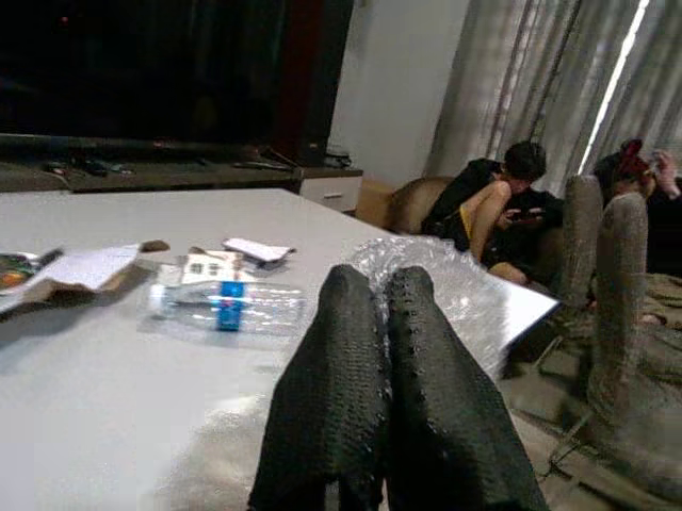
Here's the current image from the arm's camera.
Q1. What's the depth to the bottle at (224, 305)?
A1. 16.6 inches

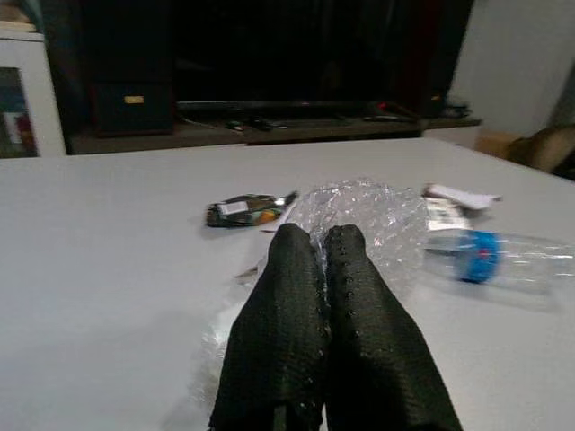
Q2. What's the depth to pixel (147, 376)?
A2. 9.0 inches

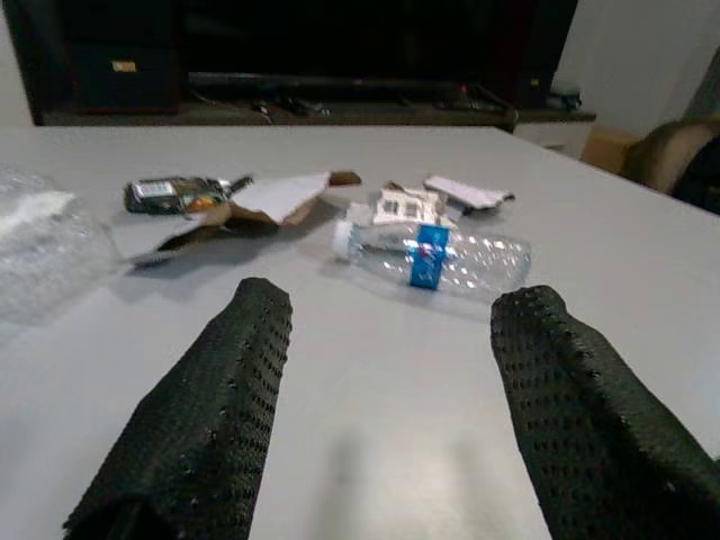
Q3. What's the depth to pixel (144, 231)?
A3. 15.8 inches

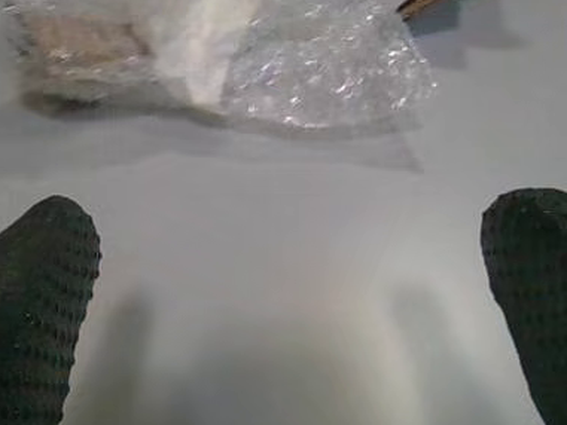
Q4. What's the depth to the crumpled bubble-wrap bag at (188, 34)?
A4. 8.9 inches

